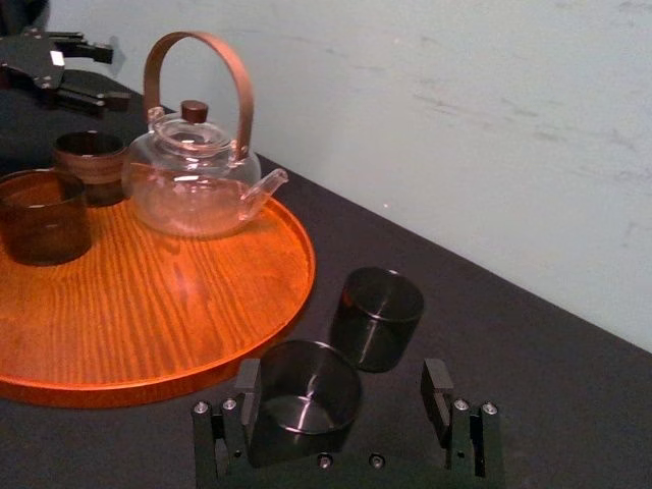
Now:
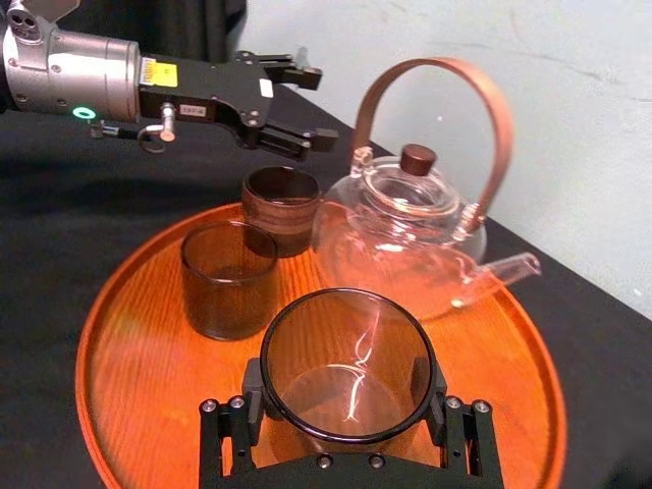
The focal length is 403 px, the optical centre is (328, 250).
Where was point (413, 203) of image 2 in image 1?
[197, 143]
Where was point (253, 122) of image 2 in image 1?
[46, 85]
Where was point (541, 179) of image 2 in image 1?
[316, 134]
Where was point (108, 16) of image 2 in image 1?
out of view
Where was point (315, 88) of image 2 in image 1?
[109, 61]
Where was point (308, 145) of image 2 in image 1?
[102, 103]
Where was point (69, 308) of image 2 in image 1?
out of view
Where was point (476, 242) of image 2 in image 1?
[248, 169]
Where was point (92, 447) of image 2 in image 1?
out of view
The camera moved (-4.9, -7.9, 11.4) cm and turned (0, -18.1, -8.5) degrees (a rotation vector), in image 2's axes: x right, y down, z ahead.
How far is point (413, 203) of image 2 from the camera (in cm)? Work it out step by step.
In image 1: (197, 143)
Lens distortion: small
Corrected for the turn = (197, 143) rotated by (0, 18.1, 8.5) degrees = (344, 139)
Shift in x = 344 - 413 = -69 px
Pixels from centre = 344 - 328 = 16 px
Depth = (focal length · move right - pixels from centre · move ahead) / shift = (403 · (-4.9) - 16 · 11.4) / (-69) = (-1974.7 - 182.4) / (-69) = -2157.1 / (-69) = 31.3 cm
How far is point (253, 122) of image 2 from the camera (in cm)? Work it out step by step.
In image 1: (46, 85)
Lens distortion: small
Corrected for the turn = (46, 85) rotated by (0, 18.1, 8.5) degrees = (228, 82)
Shift in y = 82 - 122 = -40 px
Pixels from centre = 82 - 250 = -168 px
Depth = (focal length · move down - pixels from centre · move ahead) / shift = (403 · (-7.9) - (-168) · 11.4) / (-40) = (-3183.7 - (-1915.2)) / (-40) = -1268.5 / (-40) = 31.7 cm
